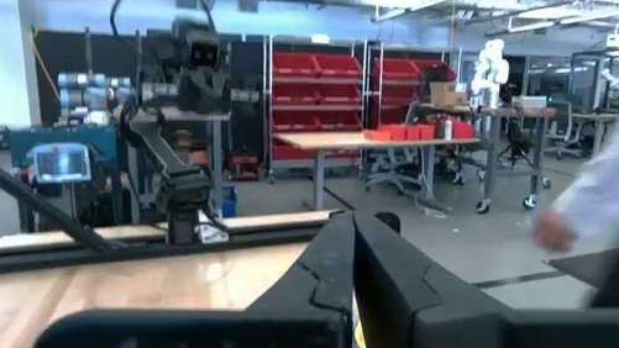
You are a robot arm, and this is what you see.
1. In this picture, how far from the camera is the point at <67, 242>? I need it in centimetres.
Its depth is about 73.0 centimetres.
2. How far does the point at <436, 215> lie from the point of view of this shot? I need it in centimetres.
Maybe 361.5 centimetres.
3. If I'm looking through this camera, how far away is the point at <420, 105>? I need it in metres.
The camera is 4.033 metres from the point at <420, 105>.
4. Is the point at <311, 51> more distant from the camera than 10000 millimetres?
no
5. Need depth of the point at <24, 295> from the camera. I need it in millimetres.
Approximately 590 millimetres.
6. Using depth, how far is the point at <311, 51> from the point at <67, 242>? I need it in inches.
Somewhere around 165.8 inches.
